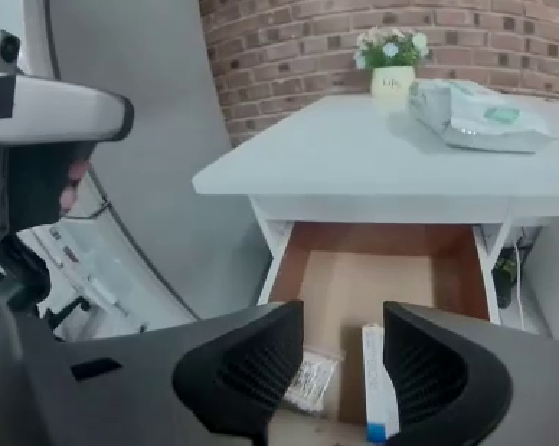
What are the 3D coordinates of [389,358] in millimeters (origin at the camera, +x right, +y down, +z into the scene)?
(52, 74, 97)

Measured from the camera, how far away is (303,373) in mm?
293

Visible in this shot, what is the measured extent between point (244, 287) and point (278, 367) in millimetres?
870

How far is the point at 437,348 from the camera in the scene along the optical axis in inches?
2.35

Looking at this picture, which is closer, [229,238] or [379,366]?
[379,366]

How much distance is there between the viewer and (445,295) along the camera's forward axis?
0.270m

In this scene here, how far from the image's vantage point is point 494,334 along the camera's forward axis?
0.159ft

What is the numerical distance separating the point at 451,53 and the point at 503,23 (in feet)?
0.665

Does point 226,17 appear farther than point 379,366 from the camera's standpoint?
Yes

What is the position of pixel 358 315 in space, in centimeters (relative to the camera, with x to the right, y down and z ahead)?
(11.5, 15.0, 32.0)

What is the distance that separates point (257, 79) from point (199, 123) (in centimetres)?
24.9

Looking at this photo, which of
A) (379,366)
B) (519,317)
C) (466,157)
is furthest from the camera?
(519,317)

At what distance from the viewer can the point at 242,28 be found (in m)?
0.589

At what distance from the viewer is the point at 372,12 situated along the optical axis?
1.351 ft

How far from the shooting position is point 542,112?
196 mm

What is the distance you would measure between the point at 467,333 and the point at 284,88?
31.20 inches

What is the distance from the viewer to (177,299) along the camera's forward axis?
0.627 metres

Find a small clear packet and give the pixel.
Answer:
[311,381]
